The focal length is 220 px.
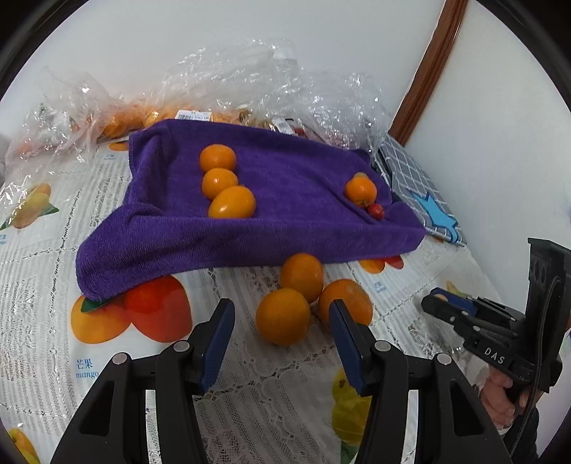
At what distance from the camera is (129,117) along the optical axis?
0.780ft

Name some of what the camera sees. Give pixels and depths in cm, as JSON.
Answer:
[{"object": "tablecloth", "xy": [250, 357], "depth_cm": 11.8}]

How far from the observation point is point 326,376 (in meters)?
0.124

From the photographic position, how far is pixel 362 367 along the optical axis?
6.8 centimetres

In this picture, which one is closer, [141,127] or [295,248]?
[295,248]

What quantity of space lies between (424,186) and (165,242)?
55.8 cm

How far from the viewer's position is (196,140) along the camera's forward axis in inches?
9.83

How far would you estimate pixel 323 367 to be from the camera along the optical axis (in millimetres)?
128

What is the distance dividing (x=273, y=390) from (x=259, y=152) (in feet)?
0.967

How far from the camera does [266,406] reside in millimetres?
100

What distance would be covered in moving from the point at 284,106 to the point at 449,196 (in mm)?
555

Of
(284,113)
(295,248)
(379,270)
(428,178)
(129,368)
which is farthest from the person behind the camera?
(428,178)

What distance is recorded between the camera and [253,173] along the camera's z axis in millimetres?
253

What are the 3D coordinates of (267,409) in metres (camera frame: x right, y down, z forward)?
(-0.009, 0.091, 0.099)

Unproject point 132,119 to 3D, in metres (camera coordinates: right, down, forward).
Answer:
(-0.238, -0.204, 0.244)

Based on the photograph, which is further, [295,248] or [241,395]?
[295,248]

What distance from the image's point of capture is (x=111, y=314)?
0.099 m
